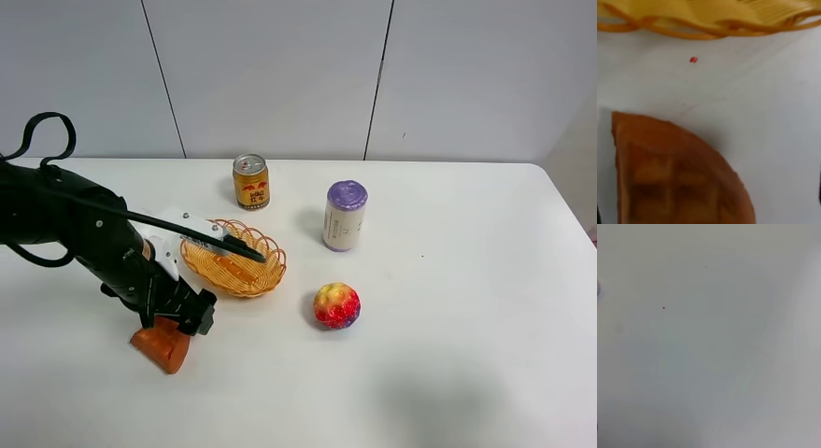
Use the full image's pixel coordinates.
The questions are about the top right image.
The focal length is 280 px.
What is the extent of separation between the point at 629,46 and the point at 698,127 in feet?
0.184

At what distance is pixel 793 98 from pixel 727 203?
66 mm

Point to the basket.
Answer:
(713,33)

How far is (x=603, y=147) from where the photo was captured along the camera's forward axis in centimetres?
15.3

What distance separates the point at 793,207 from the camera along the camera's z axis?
0.162 metres

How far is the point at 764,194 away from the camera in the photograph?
16.0cm

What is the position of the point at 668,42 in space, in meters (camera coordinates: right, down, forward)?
(-0.022, -0.037, 0.150)

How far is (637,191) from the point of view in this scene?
0.459 ft

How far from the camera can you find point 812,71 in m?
0.154

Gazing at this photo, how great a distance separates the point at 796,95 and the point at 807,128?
0.77 inches

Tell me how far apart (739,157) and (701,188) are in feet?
0.096

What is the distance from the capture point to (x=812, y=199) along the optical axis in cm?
16.2

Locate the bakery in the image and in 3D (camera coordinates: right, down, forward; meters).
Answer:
(676, 173), at (-0.016, 0.030, 0.140)

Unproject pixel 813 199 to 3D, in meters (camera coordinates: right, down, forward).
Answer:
(0.059, 0.050, 0.163)

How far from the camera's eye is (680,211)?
14.1cm

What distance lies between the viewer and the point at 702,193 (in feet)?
0.465
